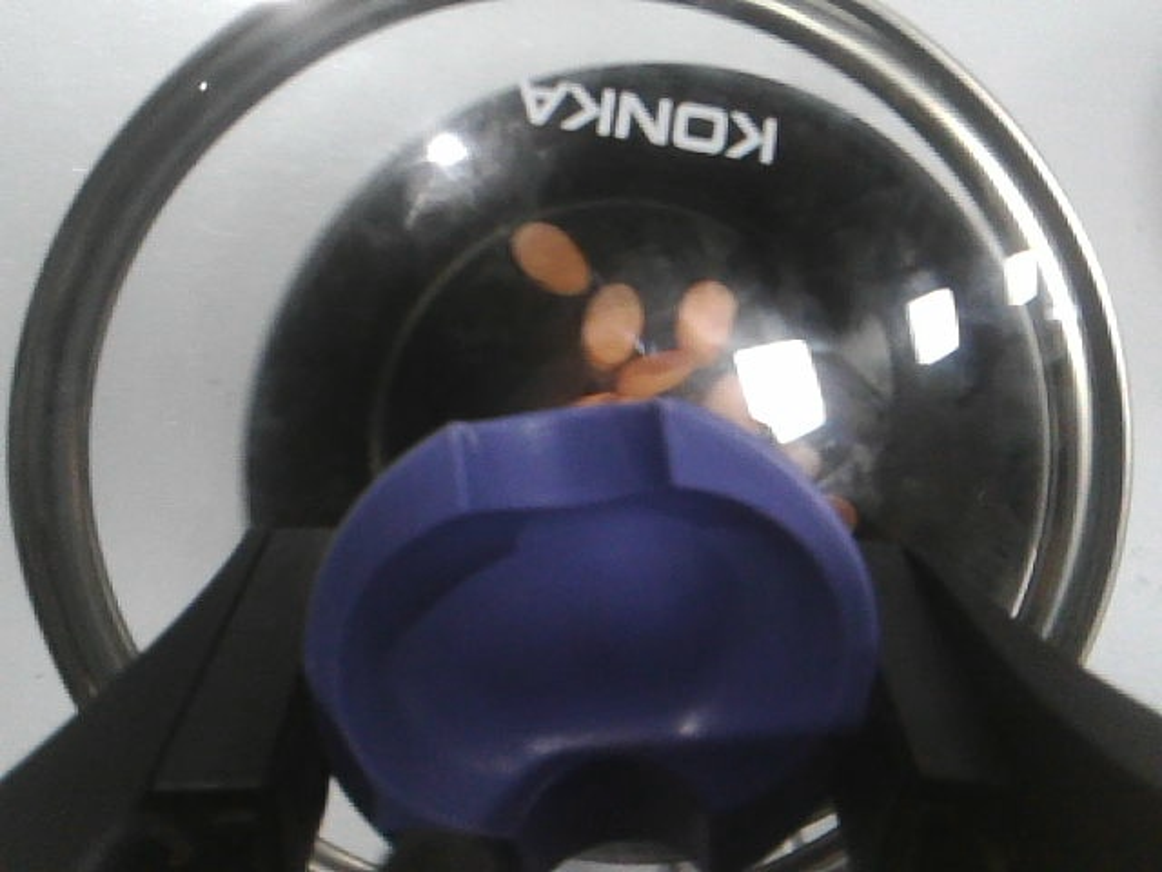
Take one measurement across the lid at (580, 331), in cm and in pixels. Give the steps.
Physical span ≈ 17.7 cm
Endpoints: (22, 355), (1105, 309)
Span in pixels = √((1105 - 22)² + (355 - 309)²) = 1084 px
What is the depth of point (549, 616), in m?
0.084
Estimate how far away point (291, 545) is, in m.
0.101
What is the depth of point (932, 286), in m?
0.217
